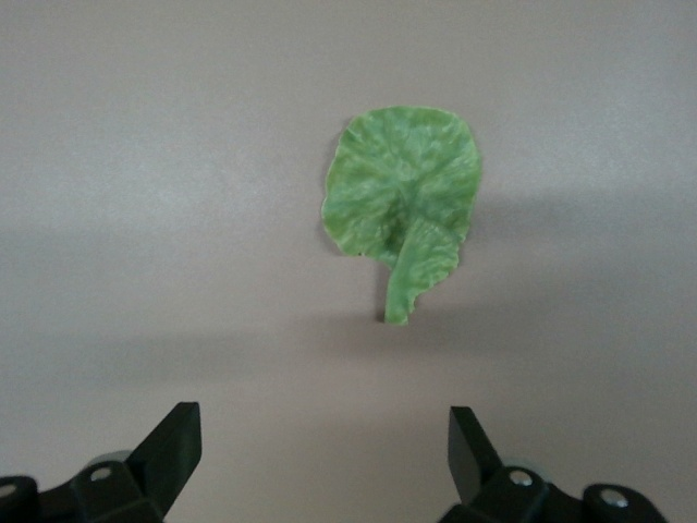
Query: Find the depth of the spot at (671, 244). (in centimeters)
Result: 30.7 centimeters
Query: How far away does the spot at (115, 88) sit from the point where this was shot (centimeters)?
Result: 28.3 centimeters
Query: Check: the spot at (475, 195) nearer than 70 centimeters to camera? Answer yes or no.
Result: yes
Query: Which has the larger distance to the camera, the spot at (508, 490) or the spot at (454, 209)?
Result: the spot at (454, 209)
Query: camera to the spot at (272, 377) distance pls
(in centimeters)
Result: 31.4 centimeters
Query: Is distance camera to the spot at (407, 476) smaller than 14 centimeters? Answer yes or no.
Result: no
